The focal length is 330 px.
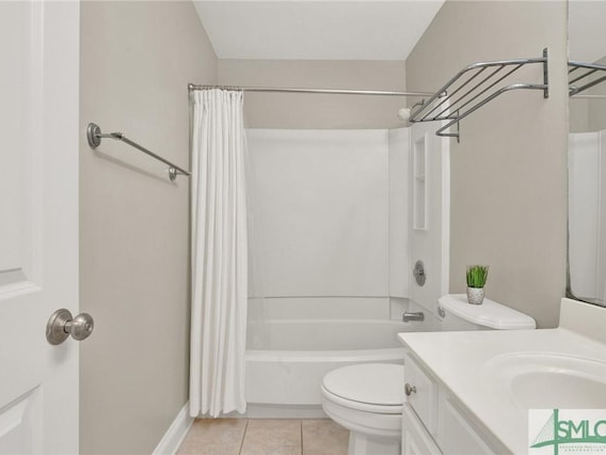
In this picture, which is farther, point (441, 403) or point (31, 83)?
point (441, 403)

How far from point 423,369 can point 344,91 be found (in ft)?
5.27

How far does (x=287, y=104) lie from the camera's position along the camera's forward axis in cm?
267

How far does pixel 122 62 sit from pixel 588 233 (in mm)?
1614

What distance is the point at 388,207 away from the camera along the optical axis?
8.53ft

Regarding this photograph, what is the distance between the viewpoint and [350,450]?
1.46 meters

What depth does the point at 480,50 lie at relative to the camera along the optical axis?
1605mm

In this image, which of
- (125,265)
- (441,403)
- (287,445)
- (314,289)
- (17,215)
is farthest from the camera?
(314,289)

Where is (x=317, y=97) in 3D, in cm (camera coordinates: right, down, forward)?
(12, -105, 268)

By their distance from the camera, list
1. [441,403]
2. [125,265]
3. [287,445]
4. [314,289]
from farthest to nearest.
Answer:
1. [314,289]
2. [287,445]
3. [125,265]
4. [441,403]

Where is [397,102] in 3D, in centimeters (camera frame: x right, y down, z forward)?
(77, -102, 270)

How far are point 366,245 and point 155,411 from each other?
5.79 ft

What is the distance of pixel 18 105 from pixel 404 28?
2.37m

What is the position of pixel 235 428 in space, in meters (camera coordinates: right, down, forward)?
(-0.38, 1.13, 1.86)

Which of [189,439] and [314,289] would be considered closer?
[189,439]

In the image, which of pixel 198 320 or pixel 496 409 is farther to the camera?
pixel 198 320

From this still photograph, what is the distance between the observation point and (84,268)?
95cm

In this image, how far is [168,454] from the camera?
62.0 inches

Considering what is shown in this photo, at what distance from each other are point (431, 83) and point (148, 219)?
6.31 ft

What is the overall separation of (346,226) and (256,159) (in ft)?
2.88

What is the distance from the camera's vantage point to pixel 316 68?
2680 millimetres

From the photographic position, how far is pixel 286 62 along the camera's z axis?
2.66m

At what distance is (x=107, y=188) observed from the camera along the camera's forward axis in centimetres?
107
